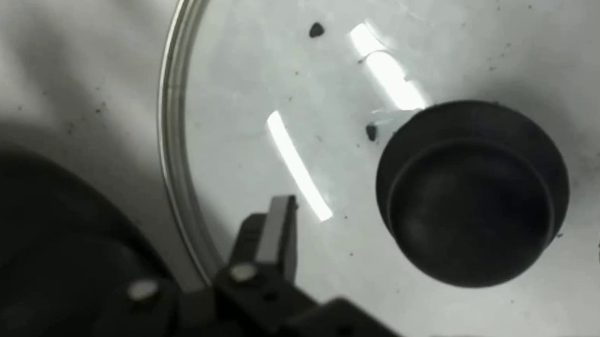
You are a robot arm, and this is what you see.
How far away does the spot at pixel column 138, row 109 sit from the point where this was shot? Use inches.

I'd say 9.8 in.

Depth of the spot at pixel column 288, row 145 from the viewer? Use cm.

About 22.8 cm from the camera.

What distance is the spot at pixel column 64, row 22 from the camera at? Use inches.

Close to 9.7 in.

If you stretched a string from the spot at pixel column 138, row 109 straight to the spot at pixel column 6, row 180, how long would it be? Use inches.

Best guess: 2.3 in.

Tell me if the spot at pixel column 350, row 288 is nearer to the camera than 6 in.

No.

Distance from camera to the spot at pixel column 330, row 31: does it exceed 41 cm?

No.

